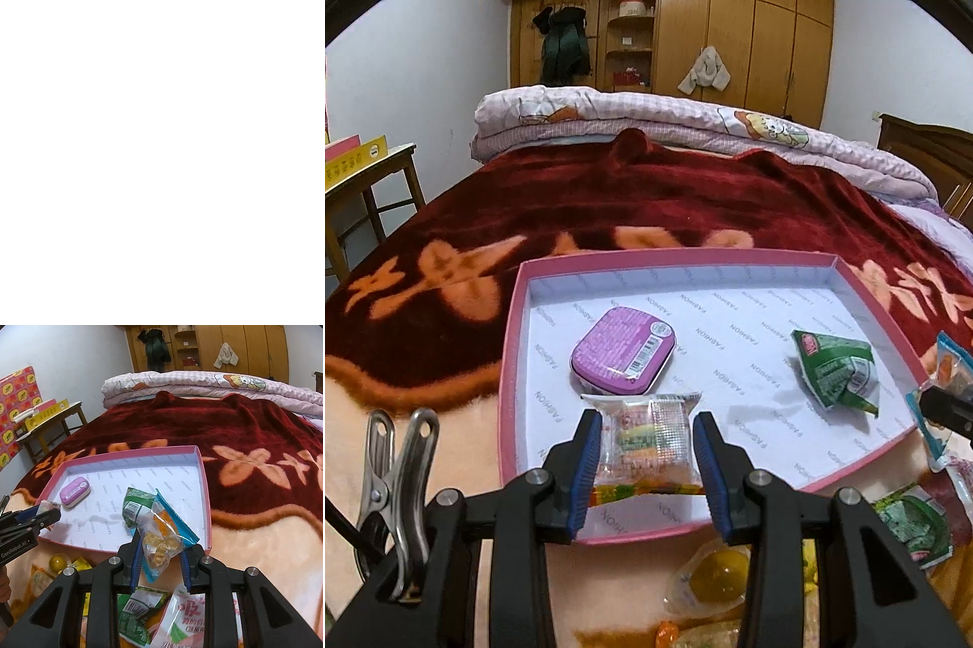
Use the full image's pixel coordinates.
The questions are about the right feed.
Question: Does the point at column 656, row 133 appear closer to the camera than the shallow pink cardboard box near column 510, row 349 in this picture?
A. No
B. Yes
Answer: A. No

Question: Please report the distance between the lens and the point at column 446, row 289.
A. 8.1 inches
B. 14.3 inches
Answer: A. 8.1 inches

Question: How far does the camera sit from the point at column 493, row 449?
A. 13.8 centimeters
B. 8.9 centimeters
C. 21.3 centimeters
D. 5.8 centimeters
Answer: A. 13.8 centimeters

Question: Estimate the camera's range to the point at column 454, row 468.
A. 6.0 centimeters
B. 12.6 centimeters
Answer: B. 12.6 centimeters

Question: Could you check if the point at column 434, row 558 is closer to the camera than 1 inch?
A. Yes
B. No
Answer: B. No

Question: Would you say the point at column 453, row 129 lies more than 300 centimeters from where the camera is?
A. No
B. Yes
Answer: A. No

